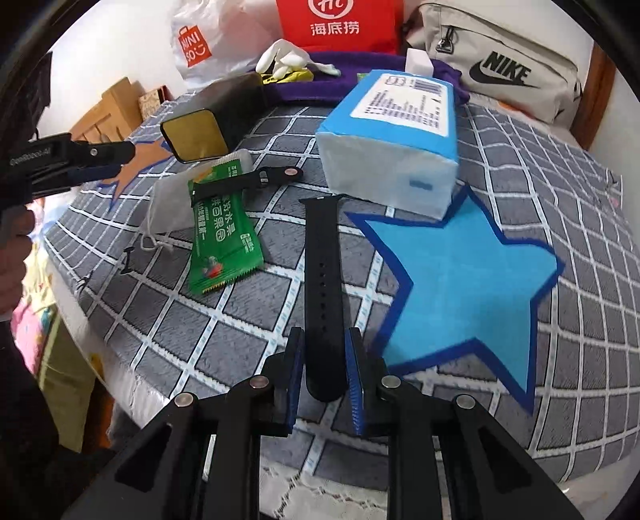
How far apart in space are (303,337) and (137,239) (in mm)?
191

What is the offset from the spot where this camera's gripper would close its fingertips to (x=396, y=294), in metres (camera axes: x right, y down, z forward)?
(0.040, -0.024, 0.007)

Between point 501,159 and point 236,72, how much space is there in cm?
50.9

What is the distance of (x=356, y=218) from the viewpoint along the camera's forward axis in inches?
6.48

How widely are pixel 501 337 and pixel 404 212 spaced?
0.106 meters

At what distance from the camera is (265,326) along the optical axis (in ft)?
0.449

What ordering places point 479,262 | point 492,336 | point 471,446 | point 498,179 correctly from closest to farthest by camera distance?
point 471,446 → point 492,336 → point 479,262 → point 498,179

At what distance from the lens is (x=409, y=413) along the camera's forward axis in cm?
6.2

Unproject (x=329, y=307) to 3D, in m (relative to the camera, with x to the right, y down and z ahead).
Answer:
(0.003, 0.019, 0.134)

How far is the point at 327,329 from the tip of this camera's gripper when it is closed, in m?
0.007

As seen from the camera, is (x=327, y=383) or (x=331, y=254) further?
(x=331, y=254)

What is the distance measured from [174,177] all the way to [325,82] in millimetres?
203

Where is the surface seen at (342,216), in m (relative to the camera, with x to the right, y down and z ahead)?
(0.012, -0.039, 0.167)

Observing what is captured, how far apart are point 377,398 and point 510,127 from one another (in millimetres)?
380

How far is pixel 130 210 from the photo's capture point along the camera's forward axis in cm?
20.9

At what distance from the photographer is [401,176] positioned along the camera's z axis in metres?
0.140

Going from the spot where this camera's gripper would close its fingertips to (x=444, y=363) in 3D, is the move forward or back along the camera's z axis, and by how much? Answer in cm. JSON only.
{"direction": "back", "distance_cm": 2.0}

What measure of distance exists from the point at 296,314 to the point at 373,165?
0.335 ft

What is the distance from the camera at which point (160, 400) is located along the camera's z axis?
114mm

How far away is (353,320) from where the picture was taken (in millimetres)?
133

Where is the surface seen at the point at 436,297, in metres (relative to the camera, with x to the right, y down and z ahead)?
(0.063, 0.014, 0.130)

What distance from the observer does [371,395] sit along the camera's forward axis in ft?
0.242

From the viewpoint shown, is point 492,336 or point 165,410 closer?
point 165,410

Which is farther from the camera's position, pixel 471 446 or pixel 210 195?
pixel 210 195

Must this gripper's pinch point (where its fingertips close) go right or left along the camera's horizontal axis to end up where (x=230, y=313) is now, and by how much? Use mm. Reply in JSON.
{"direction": "left", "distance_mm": 59}

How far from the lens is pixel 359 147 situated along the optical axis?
0.438ft

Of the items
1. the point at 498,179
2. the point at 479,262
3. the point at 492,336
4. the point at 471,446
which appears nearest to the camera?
the point at 471,446
